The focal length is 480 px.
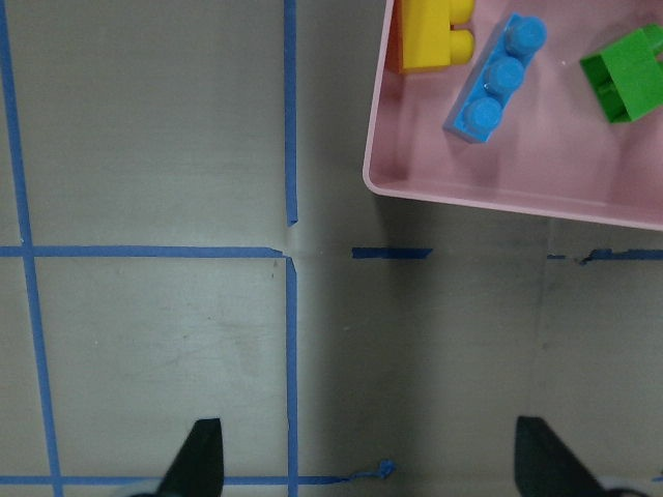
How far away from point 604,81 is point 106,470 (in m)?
0.59

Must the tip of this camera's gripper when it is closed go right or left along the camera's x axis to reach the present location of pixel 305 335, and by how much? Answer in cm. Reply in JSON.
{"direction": "left", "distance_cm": 4.0}

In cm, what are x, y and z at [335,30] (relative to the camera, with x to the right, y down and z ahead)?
(0.1, -18.4, 40.2)

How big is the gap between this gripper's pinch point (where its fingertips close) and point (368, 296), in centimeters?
29.3

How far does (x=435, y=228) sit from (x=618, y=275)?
182 millimetres

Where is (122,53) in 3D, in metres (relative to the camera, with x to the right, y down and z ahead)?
(-0.177, -0.166, 0.402)

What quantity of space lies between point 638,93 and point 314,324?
337 millimetres

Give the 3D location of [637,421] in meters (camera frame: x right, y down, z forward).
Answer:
(0.308, 0.174, 0.486)

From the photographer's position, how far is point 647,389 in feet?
1.57

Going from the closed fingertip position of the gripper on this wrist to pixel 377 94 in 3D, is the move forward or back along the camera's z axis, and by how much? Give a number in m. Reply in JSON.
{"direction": "forward", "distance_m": 0.154}

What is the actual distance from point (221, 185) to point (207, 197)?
16 mm

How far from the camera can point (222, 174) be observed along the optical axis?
16.74 inches

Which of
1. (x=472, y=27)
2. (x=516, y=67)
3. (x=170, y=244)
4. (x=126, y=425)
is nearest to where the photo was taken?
(x=516, y=67)

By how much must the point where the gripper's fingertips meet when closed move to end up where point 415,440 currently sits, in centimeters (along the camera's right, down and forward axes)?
(7.0, 13.5, 32.5)

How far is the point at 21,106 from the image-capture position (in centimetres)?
40.9

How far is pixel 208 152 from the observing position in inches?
16.58

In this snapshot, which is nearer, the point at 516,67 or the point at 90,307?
the point at 516,67

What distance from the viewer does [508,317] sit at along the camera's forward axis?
0.46m

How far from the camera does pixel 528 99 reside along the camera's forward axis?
41.5 cm

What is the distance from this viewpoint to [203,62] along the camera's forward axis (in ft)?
1.33

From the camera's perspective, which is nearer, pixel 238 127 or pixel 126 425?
pixel 238 127

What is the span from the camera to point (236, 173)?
425mm

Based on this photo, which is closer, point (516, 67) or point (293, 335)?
point (516, 67)

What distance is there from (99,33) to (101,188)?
0.425 feet

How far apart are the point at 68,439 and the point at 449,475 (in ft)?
1.26

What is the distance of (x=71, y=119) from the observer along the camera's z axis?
413mm

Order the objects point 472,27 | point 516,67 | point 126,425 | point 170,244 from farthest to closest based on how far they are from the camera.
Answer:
point 126,425 > point 170,244 > point 472,27 > point 516,67
